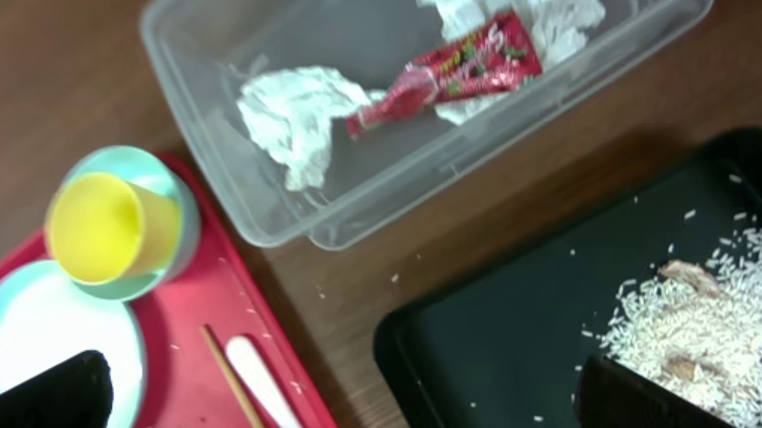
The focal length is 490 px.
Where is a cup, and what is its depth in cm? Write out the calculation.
Pixel: (113, 223)
Edge pixels: (113, 175), (113, 280)
Span in pixels = 280 - 175 = 105 px
True span ≈ 7.3 cm
Depth = focal length * true span / span in pixels = 490 * 7.3 / 105 = 34.1 cm
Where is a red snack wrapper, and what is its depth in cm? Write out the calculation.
Pixel: (485, 63)
Edge pixels: (352, 134), (529, 39)
Span in pixels = sqrt((529 - 352)^2 + (134 - 39)^2) = 201 px
True span ≈ 13.2 cm
Depth = focal length * true span / span in pixels = 490 * 13.2 / 201 = 32.2 cm
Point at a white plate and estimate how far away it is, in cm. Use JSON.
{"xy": [39, 323], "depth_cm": 42.7}
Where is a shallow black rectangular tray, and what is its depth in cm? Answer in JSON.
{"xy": [482, 347], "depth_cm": 33.1}
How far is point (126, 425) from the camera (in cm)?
38.3
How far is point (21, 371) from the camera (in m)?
0.427
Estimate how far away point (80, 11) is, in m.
0.464
